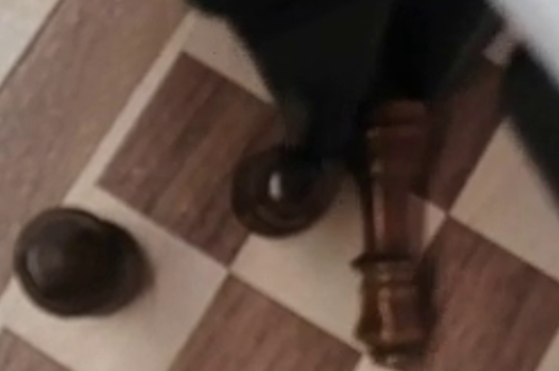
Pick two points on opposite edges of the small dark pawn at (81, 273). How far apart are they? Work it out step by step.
Actual span ≈ 1.5 cm
Endpoints: (81, 211), (81, 315)
Span in the image = 315 - 211 = 104 px
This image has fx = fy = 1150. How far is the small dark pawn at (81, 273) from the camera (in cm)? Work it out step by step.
Depth = focal length · actual span / span in the image = 1150 · 1.5 / 104 = 16.6 cm
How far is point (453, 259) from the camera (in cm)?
21.5
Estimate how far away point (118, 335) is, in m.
0.206
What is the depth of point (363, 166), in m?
0.208
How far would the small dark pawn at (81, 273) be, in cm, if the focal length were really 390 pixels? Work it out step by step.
Depth = focal length · actual span / span in the image = 390 · 1.5 / 104 = 5.6 cm
